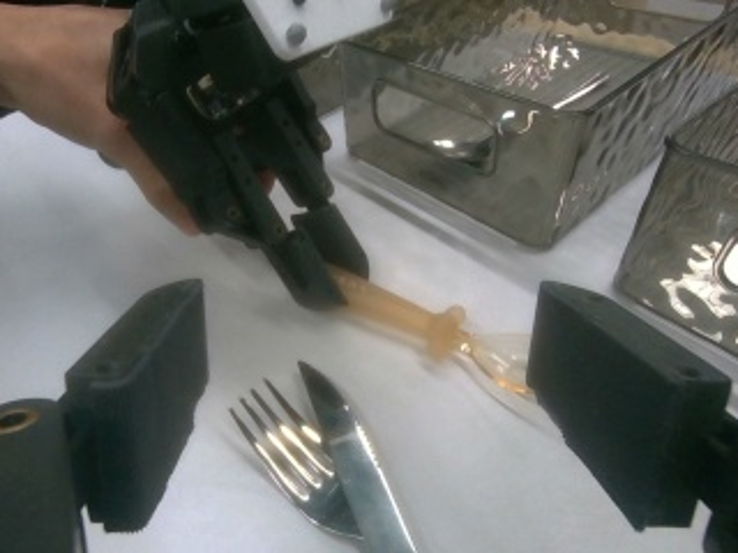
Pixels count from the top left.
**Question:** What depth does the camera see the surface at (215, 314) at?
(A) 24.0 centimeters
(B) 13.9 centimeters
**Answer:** A

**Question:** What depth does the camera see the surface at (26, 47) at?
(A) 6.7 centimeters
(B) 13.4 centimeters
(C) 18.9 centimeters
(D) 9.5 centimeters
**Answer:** C

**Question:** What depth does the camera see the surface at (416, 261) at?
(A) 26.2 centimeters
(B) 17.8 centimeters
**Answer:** A

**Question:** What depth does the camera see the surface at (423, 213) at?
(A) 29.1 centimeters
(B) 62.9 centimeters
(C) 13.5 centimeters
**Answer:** A

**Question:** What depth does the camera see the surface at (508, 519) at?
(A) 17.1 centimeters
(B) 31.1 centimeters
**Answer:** A

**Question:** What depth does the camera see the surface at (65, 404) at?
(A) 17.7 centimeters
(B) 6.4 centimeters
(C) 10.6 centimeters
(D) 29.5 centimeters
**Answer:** B

